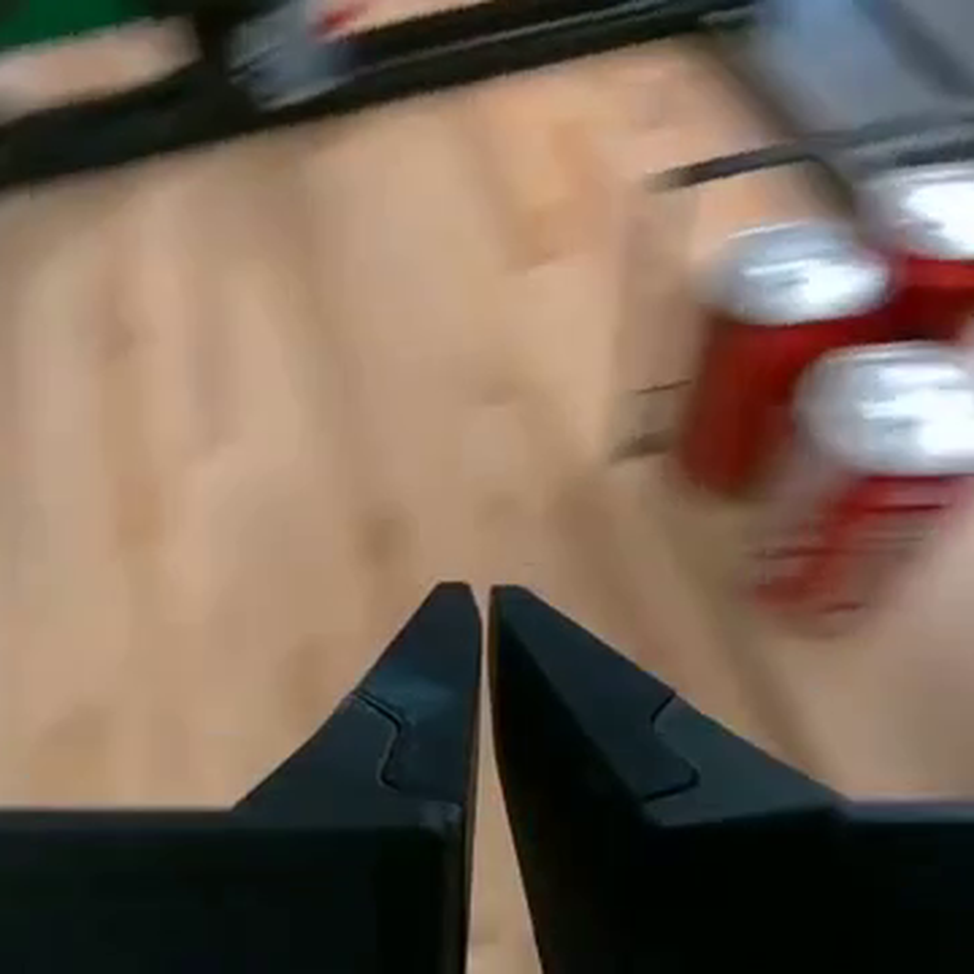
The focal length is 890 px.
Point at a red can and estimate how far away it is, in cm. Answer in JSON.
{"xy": [794, 293], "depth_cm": 31.7}
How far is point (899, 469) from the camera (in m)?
0.274
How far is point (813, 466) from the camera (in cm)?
29.5
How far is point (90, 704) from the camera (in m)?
0.436
